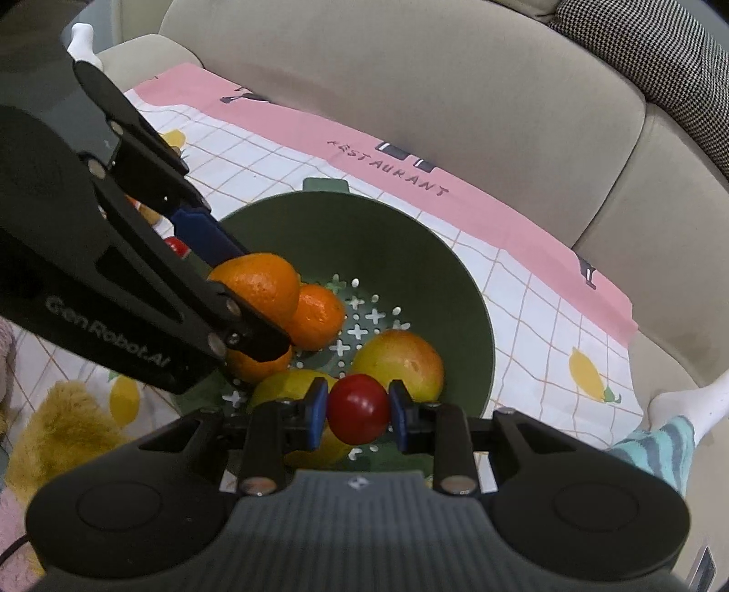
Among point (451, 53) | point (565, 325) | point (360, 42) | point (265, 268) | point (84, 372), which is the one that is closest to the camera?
point (265, 268)

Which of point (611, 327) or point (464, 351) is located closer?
point (464, 351)

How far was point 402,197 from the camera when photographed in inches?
14.69

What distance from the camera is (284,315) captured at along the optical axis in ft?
0.480

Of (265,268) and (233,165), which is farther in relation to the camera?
(233,165)

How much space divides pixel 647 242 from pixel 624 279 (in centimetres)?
6.8

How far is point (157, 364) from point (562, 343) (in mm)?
363

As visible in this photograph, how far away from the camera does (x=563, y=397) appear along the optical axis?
273 mm

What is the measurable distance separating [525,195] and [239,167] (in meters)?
0.367

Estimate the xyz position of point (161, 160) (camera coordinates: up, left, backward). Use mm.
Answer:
(67, 90, -127)

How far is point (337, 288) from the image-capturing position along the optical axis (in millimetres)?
283

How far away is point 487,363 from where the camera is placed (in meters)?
0.195

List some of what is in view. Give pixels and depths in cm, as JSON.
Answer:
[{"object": "small red fruit", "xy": [358, 408], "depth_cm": 13.2}, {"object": "yellow fruit", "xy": [292, 387], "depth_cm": 18.6}, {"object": "yellow-red apple", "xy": [401, 360], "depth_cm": 20.4}, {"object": "green colander", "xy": [410, 255], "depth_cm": 24.5}]

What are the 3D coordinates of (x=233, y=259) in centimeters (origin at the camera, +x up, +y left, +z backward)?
(2.2, 5.7, -14.8)

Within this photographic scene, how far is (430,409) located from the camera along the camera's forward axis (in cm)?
10.5

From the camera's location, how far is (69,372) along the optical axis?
7.67 inches

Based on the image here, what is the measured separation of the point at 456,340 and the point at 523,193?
0.302 metres

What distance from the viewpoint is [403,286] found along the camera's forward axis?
0.263m
